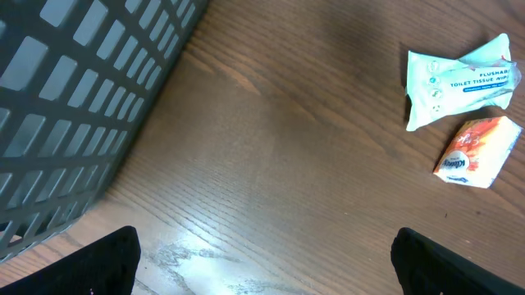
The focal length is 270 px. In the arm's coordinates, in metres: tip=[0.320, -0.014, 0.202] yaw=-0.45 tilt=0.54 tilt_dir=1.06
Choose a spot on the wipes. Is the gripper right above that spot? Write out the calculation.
Wipes: at (459, 78)
Spot straight below the gripper: (256, 193)
Error right in the image ≈ 0.210 m
Error up in the image ≈ 0.124 m
Image right, in the arm's axes = (cos(yaw), sin(yaw)) = (cos(-0.45), sin(-0.45)) = (0.900, -0.435)
Image up, in the arm's axes = (-sin(yaw), cos(yaw)) = (0.435, 0.900)
Move = error right × image right + error up × image up = 0.210 × (0.900, -0.435) + 0.124 × (0.435, 0.900) = (0.243, 0.020) m
Goal = tip + move = (0.320, -0.014) + (0.243, 0.020) = (0.563, 0.006) m
Length of the move = √(0.243² + 0.020²) = 0.244 m
Lined up (within 0.02 m)? 0.244 ≥ 0.02, so no
